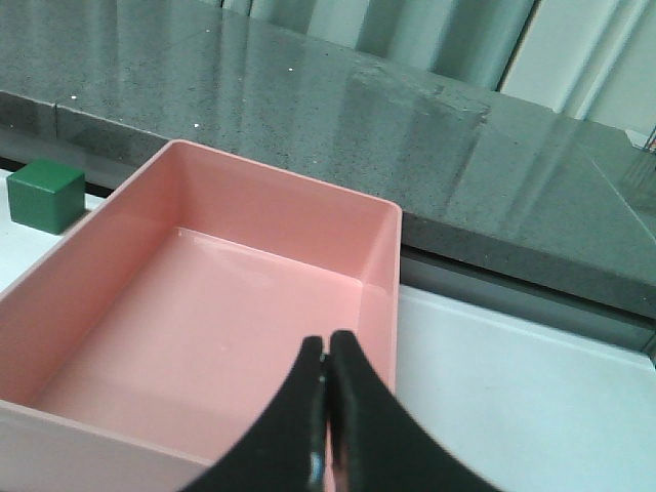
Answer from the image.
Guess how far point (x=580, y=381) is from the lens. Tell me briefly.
Estimated at 51.9 cm.
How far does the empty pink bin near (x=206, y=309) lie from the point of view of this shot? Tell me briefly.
The camera is 46.2 cm from the empty pink bin near (x=206, y=309).
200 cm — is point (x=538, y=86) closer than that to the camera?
yes
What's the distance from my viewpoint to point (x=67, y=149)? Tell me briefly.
About 54.3 cm from the camera.
